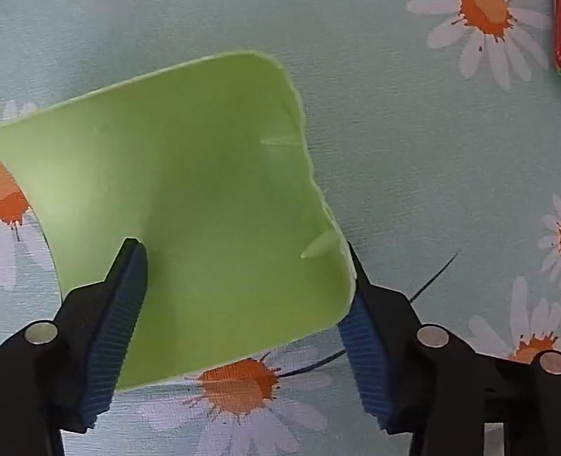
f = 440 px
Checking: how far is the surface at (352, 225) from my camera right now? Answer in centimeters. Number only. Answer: 13.2
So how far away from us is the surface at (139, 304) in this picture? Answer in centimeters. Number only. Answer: 10.5
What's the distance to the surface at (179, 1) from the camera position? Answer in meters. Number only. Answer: 0.126
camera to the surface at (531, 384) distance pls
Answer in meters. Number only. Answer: 0.071
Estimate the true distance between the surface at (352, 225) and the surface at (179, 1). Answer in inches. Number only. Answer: 3.6
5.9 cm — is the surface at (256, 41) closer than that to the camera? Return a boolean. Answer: false
